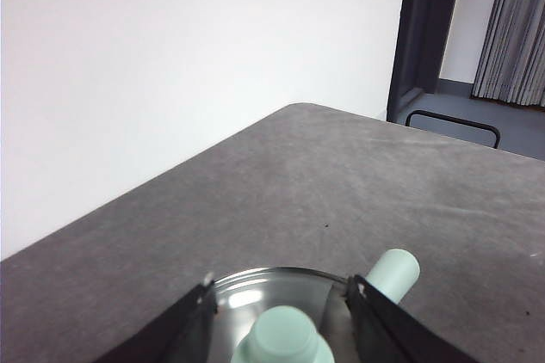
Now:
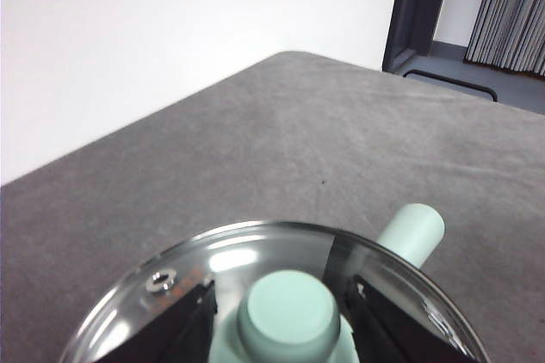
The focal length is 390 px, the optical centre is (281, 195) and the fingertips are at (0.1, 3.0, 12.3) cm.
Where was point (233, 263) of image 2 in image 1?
[247, 303]
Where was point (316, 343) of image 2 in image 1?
[302, 355]
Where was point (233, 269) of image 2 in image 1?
[247, 308]
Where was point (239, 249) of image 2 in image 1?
[251, 289]
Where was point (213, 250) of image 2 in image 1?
[232, 291]
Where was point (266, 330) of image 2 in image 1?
[267, 347]
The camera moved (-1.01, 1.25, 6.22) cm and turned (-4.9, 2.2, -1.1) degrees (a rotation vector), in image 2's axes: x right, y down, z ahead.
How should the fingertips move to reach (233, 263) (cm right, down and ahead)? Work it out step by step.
In image 1: (247, 303)
Lens distortion: small
With the camera's turn undone = (247, 303) rotated by (4.9, -2.2, 1.1) degrees = (231, 267)
Shift in y = 267 - 263 = 4 px, too small to triangulate
Estimated depth ~ 18.9 cm
Right of the camera = (x - centre x) * depth / focal length = (233 - 281) * 18.9 / 390 = -2.3 cm
Down from the camera = (y - centre y) * depth / focal length = (263 - 195) * 18.9 / 390 = 3.3 cm
From the fingertips = (right, down, depth) - fingertips = (-2.3, 3.3, 18.9) - (0.1, 3.0, 12.3) = (-2.4, 0.3, 6.6) cm
Would the fingertips close on that exact spot? no
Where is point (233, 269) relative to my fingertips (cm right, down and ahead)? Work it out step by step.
In image 1: (247, 308)
Lens distortion: small
With the camera's turn undone = (247, 308) rotated by (4.9, -2.2, 1.1) degrees = (231, 272)
Shift in y = 272 - 269 = 3 px, too small to triangulate
Estimated depth ~ 18.8 cm
Right of the camera = (x - centre x) * depth / focal length = (233 - 281) * 18.8 / 390 = -2.3 cm
Down from the camera = (y - centre y) * depth / focal length = (269 - 195) * 18.8 / 390 = 3.6 cm
From the fingertips = (right, down, depth) - fingertips = (-2.3, 3.6, 18.8) - (0.1, 3.0, 12.3) = (-2.4, 0.6, 6.5) cm
Would the fingertips close on that exact spot? no
